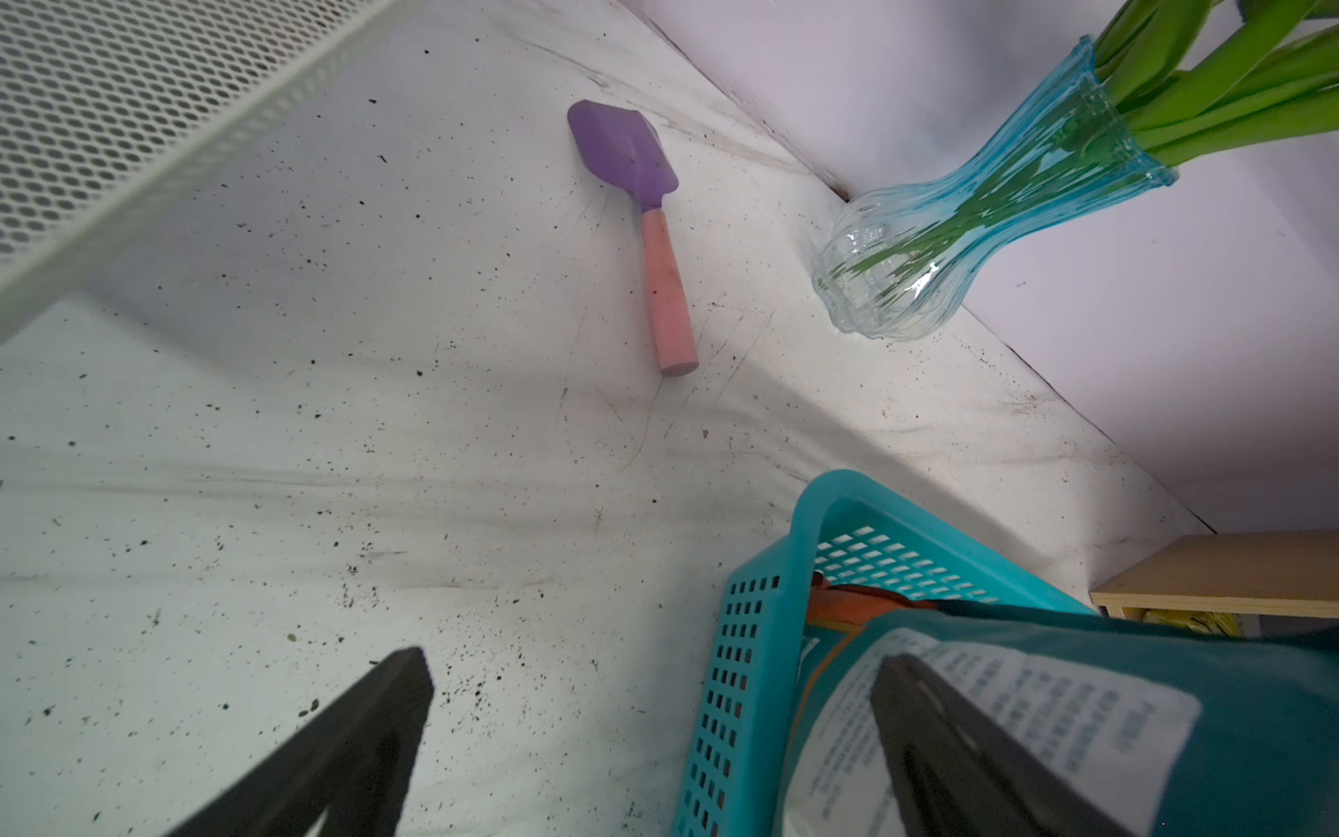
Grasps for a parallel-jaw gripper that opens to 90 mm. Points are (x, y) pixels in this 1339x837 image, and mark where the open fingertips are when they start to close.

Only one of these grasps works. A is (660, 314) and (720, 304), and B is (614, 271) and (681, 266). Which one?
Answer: B

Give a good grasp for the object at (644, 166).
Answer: [[600, 222], [684, 261]]

